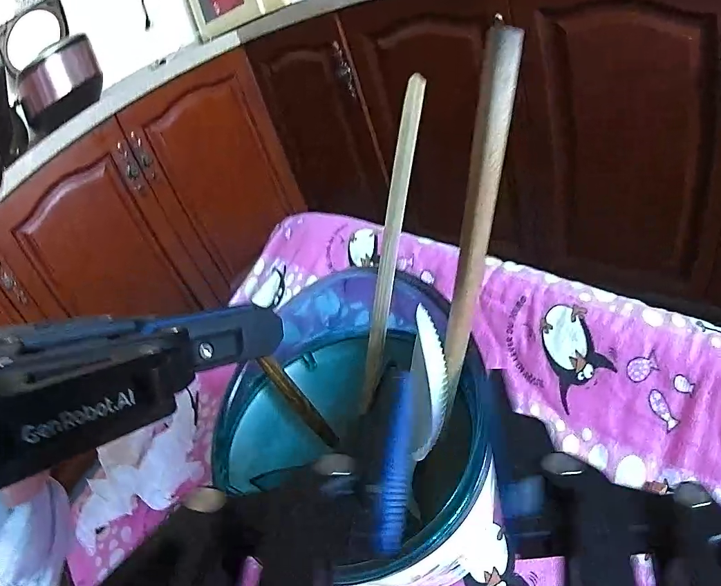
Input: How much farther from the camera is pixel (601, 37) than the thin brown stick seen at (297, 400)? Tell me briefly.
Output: 330 mm more distance.
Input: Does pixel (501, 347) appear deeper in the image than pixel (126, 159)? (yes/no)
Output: No
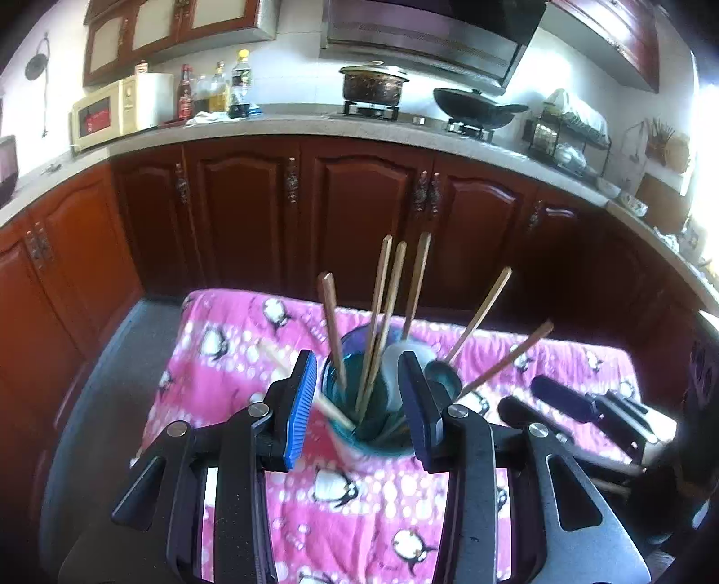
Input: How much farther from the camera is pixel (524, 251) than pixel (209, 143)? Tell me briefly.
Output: 232 mm more distance.
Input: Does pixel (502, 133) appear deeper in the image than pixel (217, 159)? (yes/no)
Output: Yes
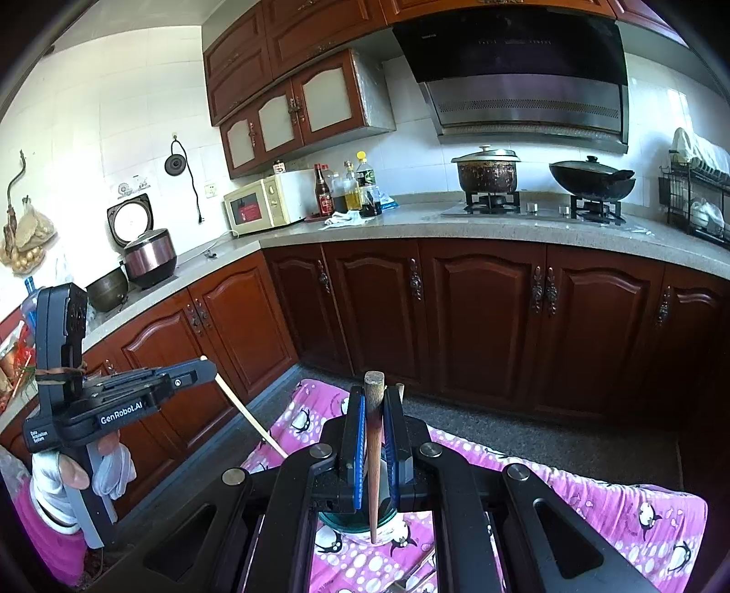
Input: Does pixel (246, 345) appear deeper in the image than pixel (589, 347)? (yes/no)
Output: Yes
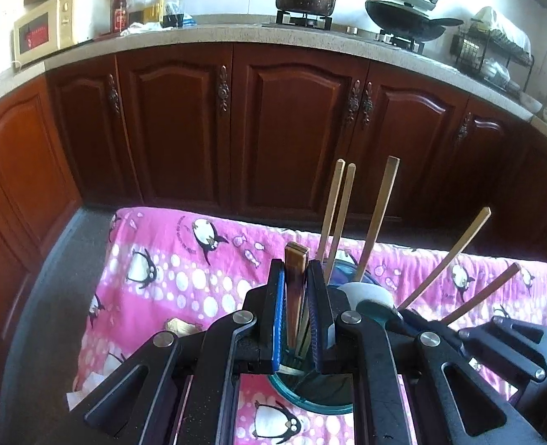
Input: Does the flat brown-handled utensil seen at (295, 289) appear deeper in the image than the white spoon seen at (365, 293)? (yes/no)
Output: No
